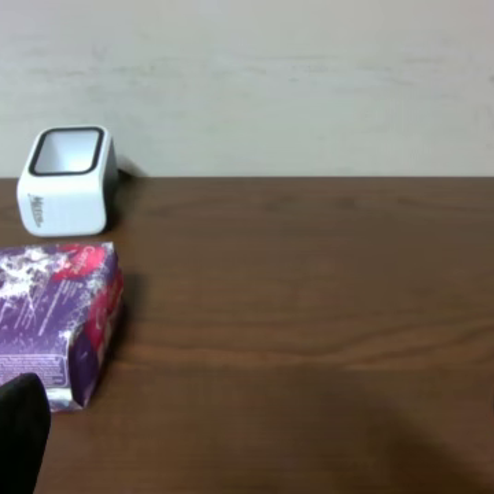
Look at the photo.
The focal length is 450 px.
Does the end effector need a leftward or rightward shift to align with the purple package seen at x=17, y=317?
Confirmed: left.

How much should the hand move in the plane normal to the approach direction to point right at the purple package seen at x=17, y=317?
It's 15.6 centimetres left and 8.7 centimetres down.

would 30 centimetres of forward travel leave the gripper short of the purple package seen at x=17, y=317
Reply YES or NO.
NO

